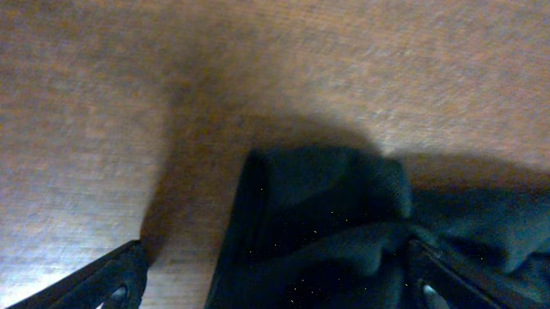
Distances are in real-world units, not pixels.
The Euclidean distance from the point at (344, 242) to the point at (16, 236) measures 11.1 cm.
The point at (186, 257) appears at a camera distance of 10.4 cm.
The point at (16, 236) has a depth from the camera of 9.2 cm.
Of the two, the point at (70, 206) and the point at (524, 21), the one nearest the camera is the point at (70, 206).
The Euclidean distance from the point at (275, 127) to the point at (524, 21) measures 11.3 cm.
